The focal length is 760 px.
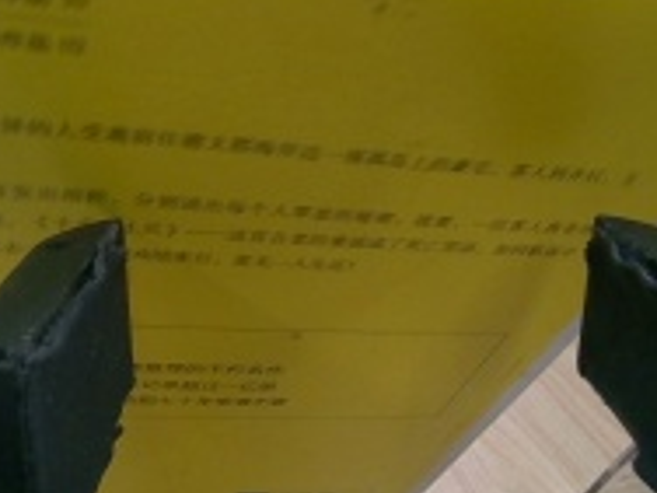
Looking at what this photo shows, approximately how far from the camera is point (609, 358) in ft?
0.310

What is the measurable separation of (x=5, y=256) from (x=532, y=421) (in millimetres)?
259

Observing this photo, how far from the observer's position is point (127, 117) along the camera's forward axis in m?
0.101

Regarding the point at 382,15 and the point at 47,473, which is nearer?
the point at 47,473

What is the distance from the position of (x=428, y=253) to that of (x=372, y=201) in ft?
0.057

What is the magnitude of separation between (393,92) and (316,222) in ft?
0.090

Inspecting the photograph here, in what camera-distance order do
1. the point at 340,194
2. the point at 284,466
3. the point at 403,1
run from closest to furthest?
the point at 403,1 < the point at 340,194 < the point at 284,466

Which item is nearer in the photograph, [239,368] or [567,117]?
[567,117]

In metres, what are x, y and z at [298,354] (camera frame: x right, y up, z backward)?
(-0.006, -0.021, -0.151)

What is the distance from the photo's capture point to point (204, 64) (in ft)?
0.314

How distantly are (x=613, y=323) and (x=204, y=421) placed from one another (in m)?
0.103

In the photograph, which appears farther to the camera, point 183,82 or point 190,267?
point 190,267

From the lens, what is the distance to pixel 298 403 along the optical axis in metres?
0.167

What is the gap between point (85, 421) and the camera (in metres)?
0.078

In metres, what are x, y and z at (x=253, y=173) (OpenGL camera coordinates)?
(-0.011, 0.011, -0.111)

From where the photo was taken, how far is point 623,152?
109 millimetres

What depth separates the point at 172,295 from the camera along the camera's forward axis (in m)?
0.133

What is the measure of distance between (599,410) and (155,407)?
23.5cm

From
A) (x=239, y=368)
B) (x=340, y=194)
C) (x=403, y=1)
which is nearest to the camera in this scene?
(x=403, y=1)

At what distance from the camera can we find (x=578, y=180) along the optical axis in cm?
11.7

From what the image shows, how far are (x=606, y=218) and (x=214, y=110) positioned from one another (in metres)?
0.053

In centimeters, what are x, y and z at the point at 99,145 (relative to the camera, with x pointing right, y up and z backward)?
(-3.2, 1.4, -10.4)

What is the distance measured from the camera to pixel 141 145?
0.105 m
